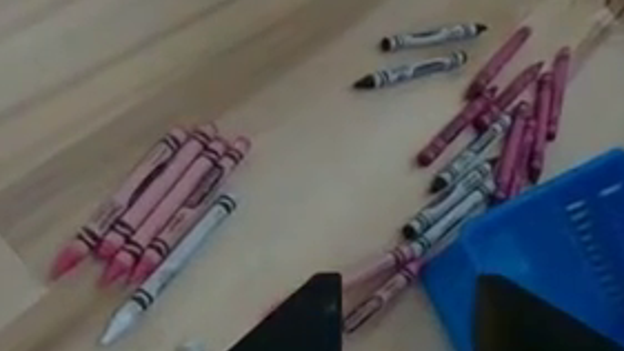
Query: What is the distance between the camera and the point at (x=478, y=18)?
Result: approximately 49 cm
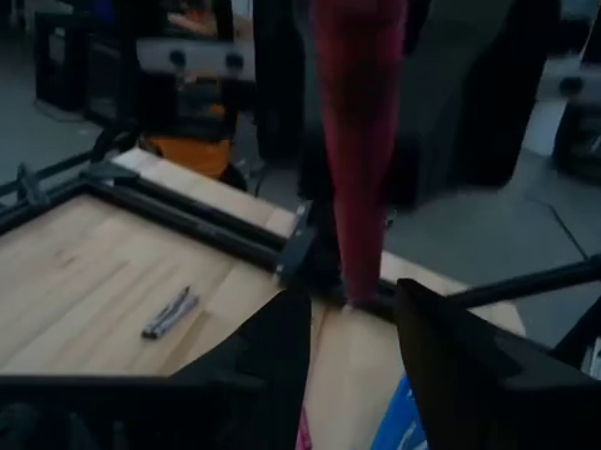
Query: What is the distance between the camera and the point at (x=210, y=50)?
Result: approximately 14 cm
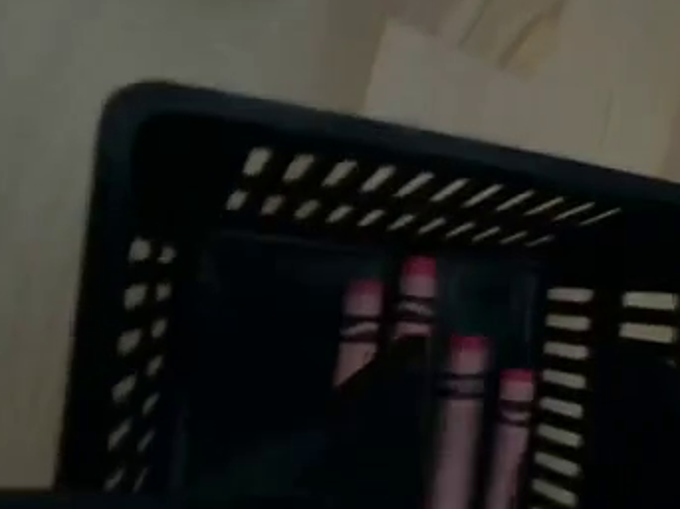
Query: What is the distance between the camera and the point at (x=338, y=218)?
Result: approximately 14 cm
